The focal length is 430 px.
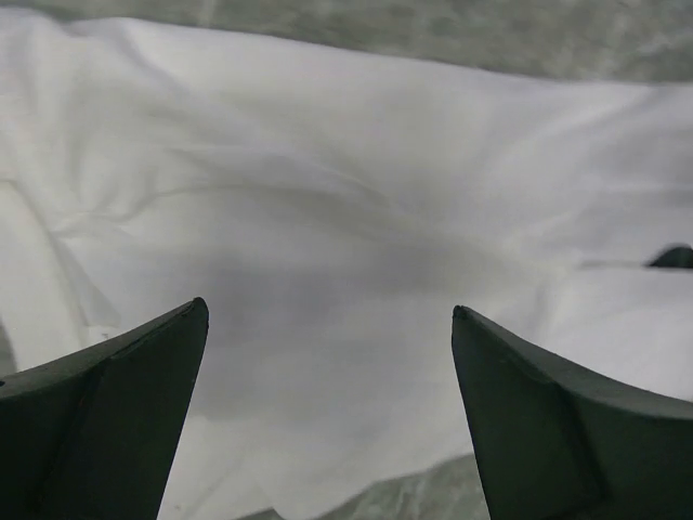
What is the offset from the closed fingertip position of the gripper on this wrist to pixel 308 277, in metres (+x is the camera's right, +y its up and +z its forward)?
(-0.012, 0.010, 0.060)

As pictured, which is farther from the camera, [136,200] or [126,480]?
[136,200]

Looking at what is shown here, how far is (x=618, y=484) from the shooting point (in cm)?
6.0

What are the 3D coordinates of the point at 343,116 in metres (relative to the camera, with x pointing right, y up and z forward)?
(-0.001, 0.067, 0.195)

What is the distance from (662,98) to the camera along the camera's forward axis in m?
0.252

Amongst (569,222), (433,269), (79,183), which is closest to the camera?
(79,183)

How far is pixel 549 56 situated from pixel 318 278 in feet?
0.550

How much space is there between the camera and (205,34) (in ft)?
0.552

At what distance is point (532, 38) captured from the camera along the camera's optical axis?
0.704 feet

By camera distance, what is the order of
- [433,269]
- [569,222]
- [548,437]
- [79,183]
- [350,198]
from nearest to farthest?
[548,437], [79,183], [350,198], [433,269], [569,222]

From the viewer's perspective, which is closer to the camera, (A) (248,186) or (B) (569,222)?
(A) (248,186)

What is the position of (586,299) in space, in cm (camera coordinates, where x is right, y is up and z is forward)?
(15.7, -2.4, 27.4)

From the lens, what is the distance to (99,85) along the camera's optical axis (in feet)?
0.530

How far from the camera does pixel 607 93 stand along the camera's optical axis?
23.8cm

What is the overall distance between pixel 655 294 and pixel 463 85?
213 millimetres

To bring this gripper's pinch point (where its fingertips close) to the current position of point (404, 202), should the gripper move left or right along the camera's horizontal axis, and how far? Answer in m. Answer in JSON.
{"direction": "right", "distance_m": 0.036}

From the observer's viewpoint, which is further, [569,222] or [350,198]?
[569,222]

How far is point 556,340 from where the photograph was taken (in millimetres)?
272

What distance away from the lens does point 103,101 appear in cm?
16.3

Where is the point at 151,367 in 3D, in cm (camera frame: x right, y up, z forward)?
(-4.9, -2.7, 10.7)

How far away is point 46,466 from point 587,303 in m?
0.292

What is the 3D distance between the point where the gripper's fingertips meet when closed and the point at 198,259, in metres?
0.075

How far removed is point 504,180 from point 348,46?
0.357 feet

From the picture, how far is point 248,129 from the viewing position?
18.3 centimetres

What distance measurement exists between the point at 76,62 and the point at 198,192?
0.064m

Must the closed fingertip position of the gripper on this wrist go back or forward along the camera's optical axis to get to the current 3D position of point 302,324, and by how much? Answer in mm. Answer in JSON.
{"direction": "forward", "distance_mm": 66}
